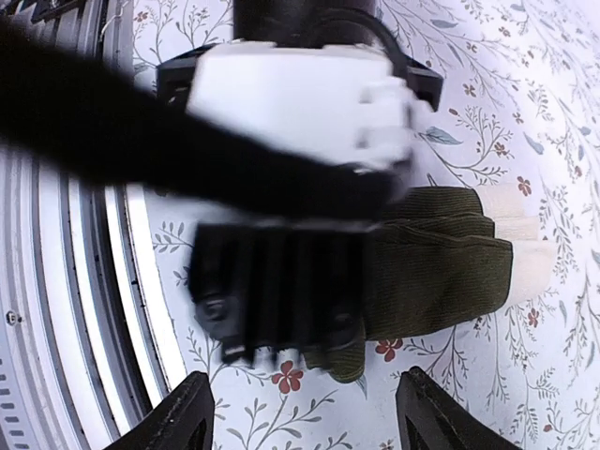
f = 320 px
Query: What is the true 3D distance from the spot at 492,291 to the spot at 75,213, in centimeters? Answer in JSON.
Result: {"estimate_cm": 27.5}
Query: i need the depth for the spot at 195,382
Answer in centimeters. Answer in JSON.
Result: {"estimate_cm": 8.3}
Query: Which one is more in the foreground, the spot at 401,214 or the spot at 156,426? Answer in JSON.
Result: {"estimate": "spot at 156,426"}
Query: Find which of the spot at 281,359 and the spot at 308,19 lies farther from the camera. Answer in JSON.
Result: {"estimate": "spot at 281,359"}
